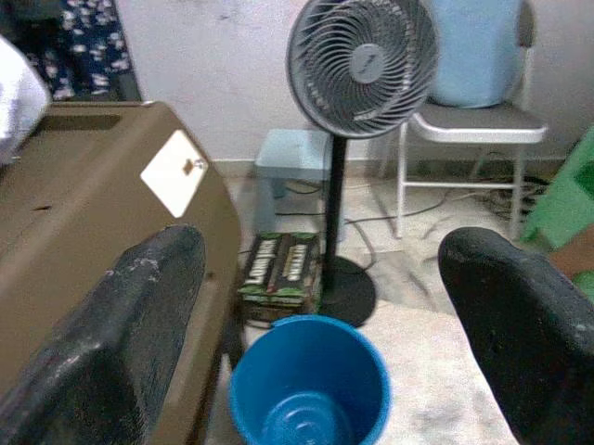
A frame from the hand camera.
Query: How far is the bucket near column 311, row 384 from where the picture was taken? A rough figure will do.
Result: Approximately 82 centimetres.
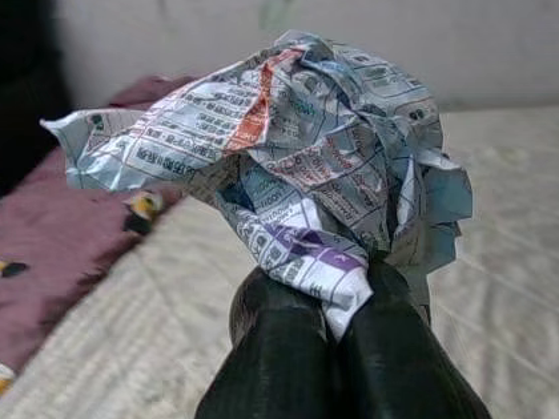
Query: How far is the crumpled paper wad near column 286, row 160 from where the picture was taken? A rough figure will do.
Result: Approximately 10 centimetres.
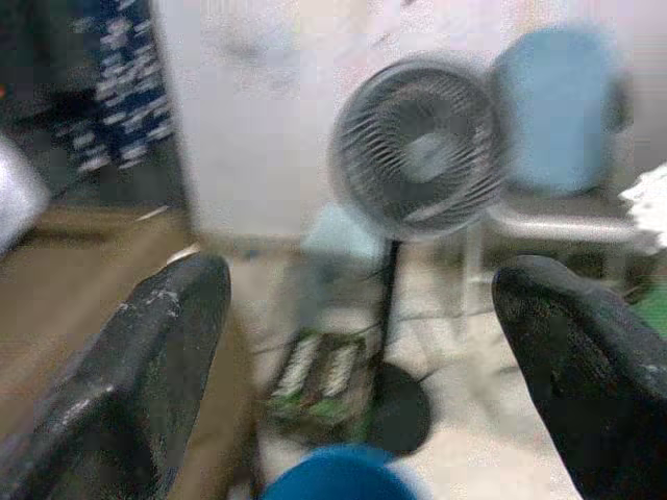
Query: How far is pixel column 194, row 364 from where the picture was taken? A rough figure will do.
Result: Approximately 8 centimetres.
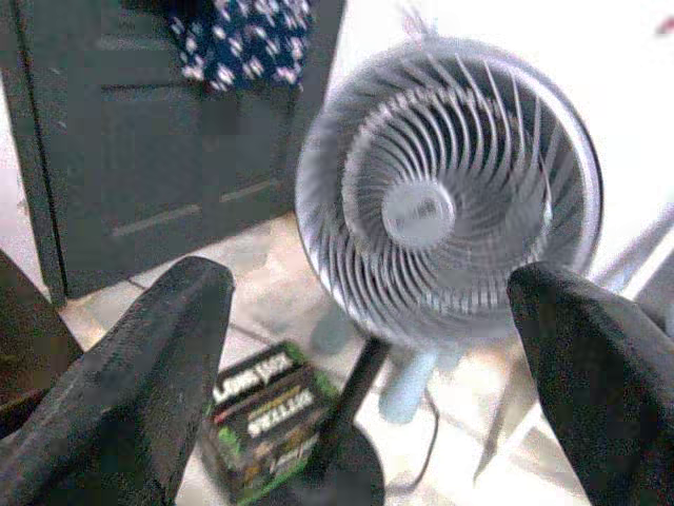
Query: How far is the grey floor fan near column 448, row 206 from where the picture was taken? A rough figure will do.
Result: Approximately 34 centimetres.
